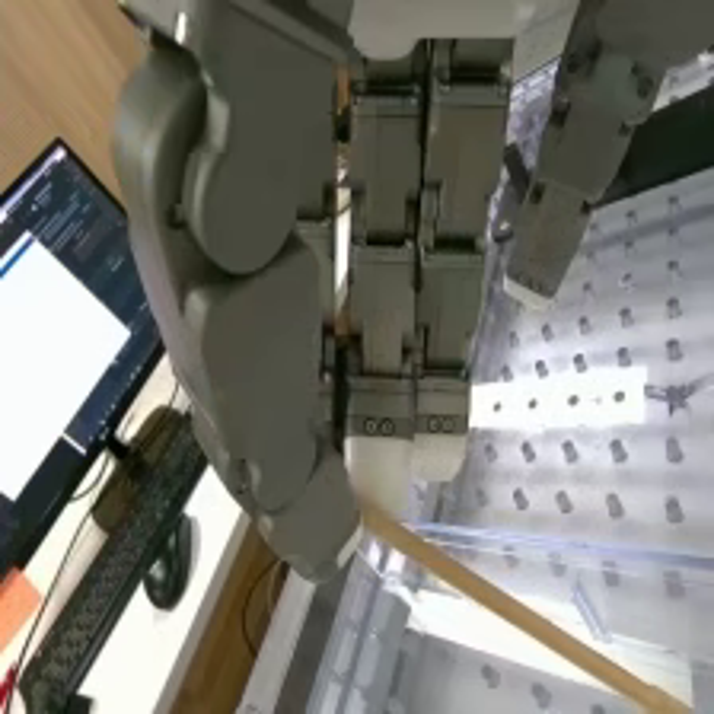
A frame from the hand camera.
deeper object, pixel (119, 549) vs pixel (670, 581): Pixel (119, 549)
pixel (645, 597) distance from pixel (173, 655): 473mm
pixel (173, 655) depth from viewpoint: 477mm
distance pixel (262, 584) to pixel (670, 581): 1506mm
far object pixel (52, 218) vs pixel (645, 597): Pixel (52, 218)
